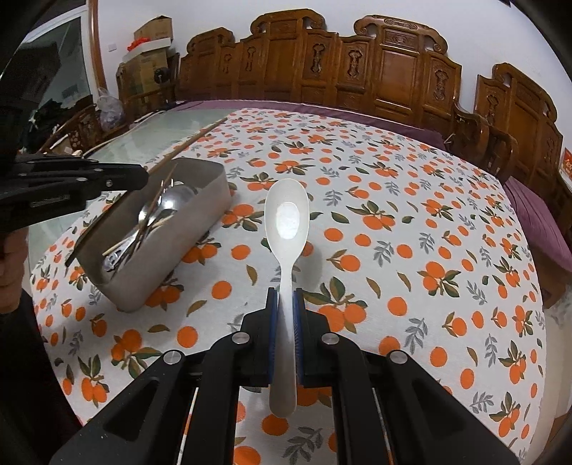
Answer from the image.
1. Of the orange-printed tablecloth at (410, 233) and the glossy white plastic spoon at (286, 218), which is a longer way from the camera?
orange-printed tablecloth
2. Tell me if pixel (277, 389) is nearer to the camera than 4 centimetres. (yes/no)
No
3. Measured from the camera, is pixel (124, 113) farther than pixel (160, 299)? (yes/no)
Yes
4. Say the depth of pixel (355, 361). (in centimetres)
6.6
